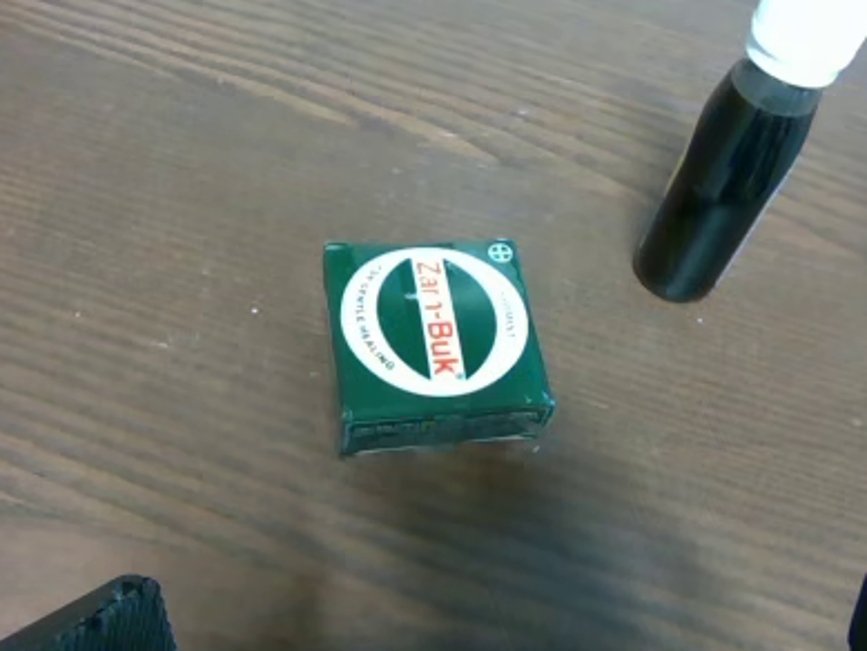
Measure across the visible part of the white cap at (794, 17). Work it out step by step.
Real size: about 2.9 cm
Opposite edges: (760, 0), (856, 48)
Size in the image = sqrt((856 - 760)^2 + (48 - 0)^2) = 107 px
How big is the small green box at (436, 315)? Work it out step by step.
Real size: about 6.4 cm
Opposite edges: (430, 243), (449, 443)
Size in the image = sqrt((449 - 430)^2 + (443 - 243)^2) = 201 px
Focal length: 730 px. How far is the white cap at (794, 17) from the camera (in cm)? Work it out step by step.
Distance from the camera = focal length * real size / size in the image = 730 * 2.9 / 107 = 19.8 cm
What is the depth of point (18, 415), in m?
0.205
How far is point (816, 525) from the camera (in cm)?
23.0
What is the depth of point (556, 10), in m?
0.374
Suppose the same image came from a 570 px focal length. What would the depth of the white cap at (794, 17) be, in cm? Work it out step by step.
Distance from the camera = focal length * real size / size in the image = 570 * 2.9 / 107 = 15.4 cm
